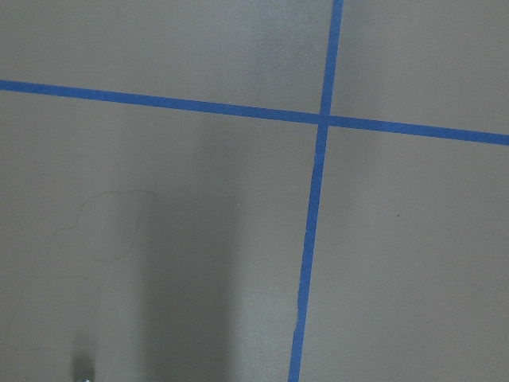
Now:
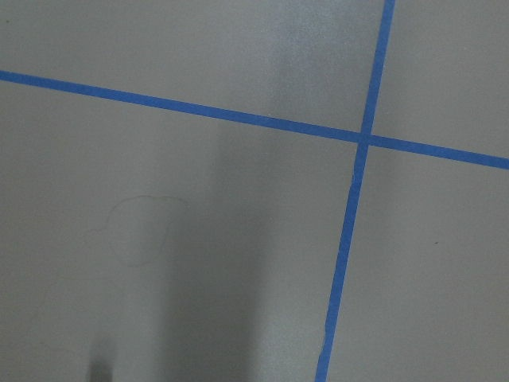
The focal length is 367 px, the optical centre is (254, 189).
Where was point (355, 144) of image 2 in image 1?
[316, 125]
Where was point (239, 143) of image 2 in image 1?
[202, 132]
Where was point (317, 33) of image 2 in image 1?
[271, 18]
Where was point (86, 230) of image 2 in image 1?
[57, 229]
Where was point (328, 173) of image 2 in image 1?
[291, 156]
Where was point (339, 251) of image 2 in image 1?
[307, 231]
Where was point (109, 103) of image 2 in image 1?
[69, 100]
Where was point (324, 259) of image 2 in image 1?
[293, 239]
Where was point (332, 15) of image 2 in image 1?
out of view
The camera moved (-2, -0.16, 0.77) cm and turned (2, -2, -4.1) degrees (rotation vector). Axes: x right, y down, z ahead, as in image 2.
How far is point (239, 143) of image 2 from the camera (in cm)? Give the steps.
Same point in image 1: (202, 132)
Lens distortion: small
With the camera's turn undone = (202, 132) rotated by (-2, 2, 4.1) degrees = (219, 142)
Shift in x = 219 - 239 = -20 px
Pixels from centre = 219 - 254 = -35 px
Depth = (focal length * move right - pixels from centre * move ahead) / shift = (367 * (-2) - (-35) * 0.77) / (-20) = (-734 - (-26.95)) / (-20) = -707.05 / (-20) = 35.4 cm
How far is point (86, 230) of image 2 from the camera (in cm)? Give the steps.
Same point in image 1: (57, 229)
Lens distortion: small
With the camera's turn undone = (57, 229) rotated by (-2, 2, 4.1) degrees = (70, 228)
Shift in x = 70 - 86 = -16 px
Pixels from centre = 70 - 254 = -184 px
Depth = (focal length * move right - pixels from centre * move ahead) / shift = (367 * (-2) - (-184) * 0.77) / (-16) = (-734 - (-141.68)) / (-16) = -592.32 / (-16) = 37.0 cm
